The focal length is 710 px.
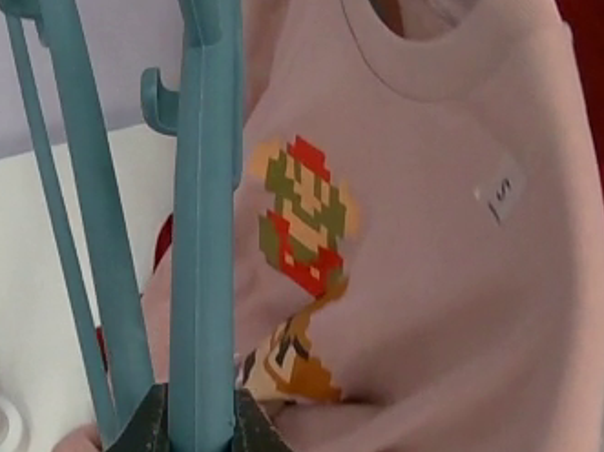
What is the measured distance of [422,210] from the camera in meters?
0.293

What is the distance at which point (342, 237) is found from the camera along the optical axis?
1.287 feet

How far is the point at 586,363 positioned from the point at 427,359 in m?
0.070

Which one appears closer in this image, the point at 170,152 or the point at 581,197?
the point at 581,197

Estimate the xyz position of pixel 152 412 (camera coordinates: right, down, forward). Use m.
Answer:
(-0.026, 0.033, 0.121)

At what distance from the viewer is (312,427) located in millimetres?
359

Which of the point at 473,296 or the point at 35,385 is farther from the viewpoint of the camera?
the point at 35,385

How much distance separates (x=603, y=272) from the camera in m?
0.212

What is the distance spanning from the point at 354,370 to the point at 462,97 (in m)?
0.131

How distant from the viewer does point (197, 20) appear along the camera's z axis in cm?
13.3

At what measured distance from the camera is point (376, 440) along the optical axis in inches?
11.60

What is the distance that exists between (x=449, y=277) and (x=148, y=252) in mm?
384

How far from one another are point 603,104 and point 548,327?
13.5 cm

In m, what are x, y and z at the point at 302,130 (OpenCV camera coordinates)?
(-0.001, -0.051, 0.399)

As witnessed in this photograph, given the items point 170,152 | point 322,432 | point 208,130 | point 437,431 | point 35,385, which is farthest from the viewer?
point 170,152

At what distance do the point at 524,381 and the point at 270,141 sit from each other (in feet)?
0.786

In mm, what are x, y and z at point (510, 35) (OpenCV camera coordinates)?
(64, -58, 238)

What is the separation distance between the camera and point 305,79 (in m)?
0.403

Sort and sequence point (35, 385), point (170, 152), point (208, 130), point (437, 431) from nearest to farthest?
point (208, 130)
point (437, 431)
point (35, 385)
point (170, 152)

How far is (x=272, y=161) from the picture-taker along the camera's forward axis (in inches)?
16.73

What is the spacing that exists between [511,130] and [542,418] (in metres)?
0.090

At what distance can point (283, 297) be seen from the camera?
0.465 meters

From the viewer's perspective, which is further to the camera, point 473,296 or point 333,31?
point 333,31
